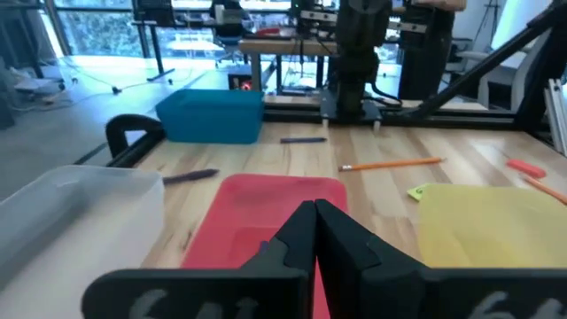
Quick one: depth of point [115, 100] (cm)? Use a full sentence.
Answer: Relative to the camera, point [115, 100] sits at a depth of 326.6 cm.
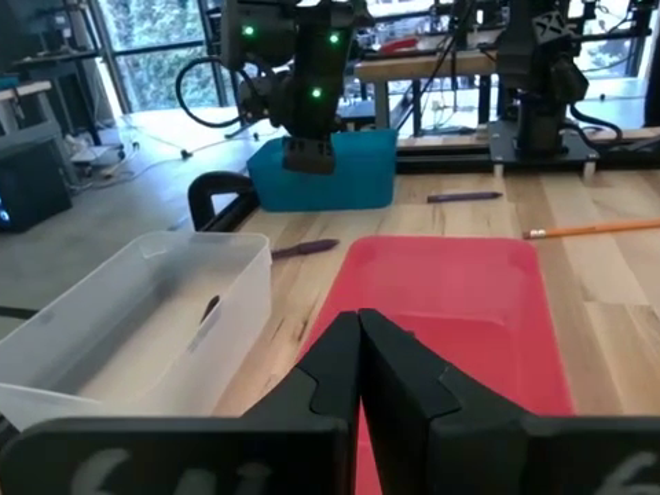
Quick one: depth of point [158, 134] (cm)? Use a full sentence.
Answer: Relative to the camera, point [158, 134] sits at a depth of 453.9 cm.
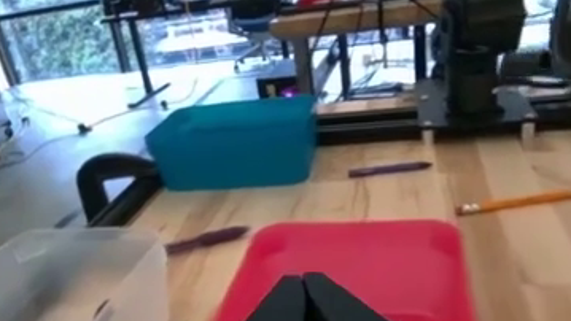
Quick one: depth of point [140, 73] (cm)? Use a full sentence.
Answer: Relative to the camera, point [140, 73] sits at a depth of 464.4 cm.
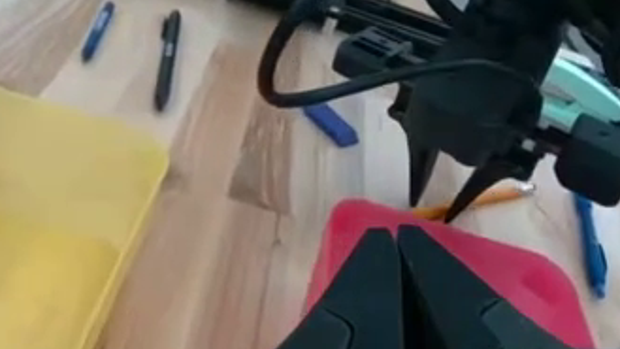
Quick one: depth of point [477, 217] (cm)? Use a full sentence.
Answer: Relative to the camera, point [477, 217] sits at a depth of 42.6 cm.
